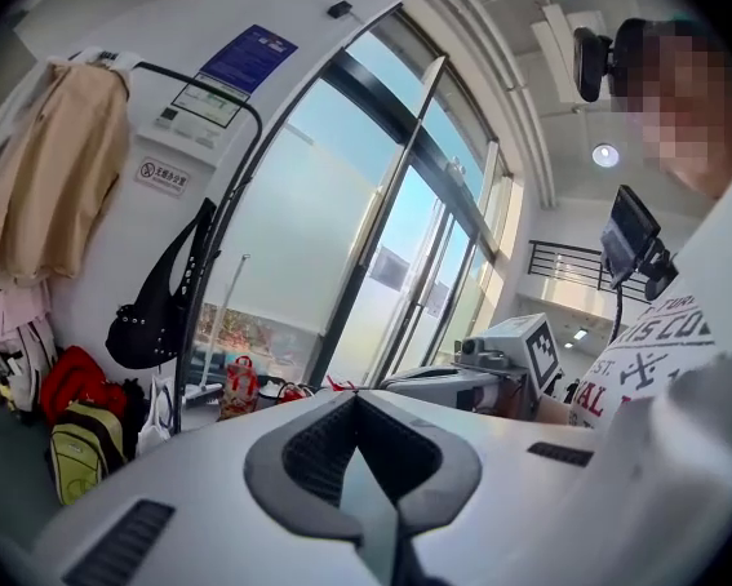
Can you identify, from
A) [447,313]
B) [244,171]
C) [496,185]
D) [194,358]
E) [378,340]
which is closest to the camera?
[244,171]

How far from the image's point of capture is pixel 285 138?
41.21 inches

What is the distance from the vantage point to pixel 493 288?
3.047 meters

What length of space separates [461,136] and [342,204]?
219.3 centimetres

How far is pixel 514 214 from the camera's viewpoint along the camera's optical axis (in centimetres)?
304.7

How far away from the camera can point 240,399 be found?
93.9 centimetres

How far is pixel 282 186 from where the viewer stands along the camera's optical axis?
112.1 cm

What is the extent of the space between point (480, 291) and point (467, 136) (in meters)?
2.430

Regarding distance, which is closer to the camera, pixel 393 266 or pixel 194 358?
pixel 194 358

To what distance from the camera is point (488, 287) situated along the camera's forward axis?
122.64 inches

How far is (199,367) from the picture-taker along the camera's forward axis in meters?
1.114

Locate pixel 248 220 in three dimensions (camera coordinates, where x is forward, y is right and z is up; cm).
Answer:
(104.9, -72.2, 45.8)

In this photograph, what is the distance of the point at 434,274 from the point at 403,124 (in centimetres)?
152.7

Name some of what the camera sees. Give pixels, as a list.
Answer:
- beige coat (52, 176)
- coat rack (200, 83)
- black bag (156, 314)
- red bag (75, 377)

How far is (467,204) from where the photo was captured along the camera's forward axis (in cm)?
219.0

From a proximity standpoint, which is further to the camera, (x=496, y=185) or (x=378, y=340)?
(x=496, y=185)

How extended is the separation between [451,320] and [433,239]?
1191 millimetres

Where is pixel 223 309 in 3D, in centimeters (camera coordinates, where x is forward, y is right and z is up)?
(86.4, -73.3, -8.2)
